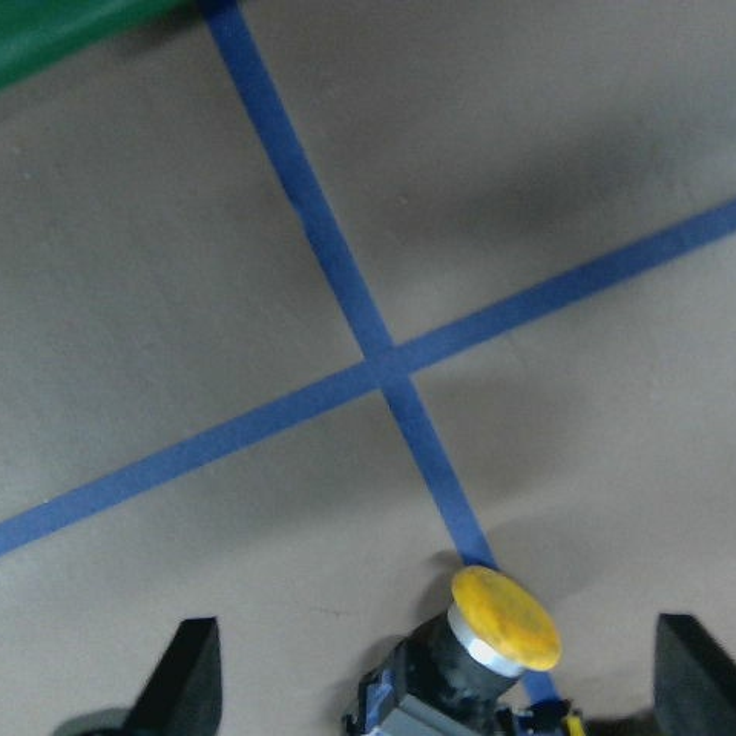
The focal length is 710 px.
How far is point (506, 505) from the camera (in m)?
0.23
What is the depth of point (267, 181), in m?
0.21
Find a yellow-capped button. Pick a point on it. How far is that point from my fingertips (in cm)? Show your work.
Where the fingertips would meet: pixel (442, 625), depth ~ 16.0 cm
Yellow-capped button: pixel (500, 612), depth ~ 21.0 cm
Ahead = object depth - fingertip depth = 21.0 - 16.0 = 5.0 cm
Right of the fingertips ~ 2.1 cm
Down from the fingertips ~ 1.4 cm
Straight-line distance = sqrt(ahead**2 + right**2 + down**2) = sqrt(5.0**2 + 2.1**2 + 1.4**2) = 5.6 cm
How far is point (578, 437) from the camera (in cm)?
22.6
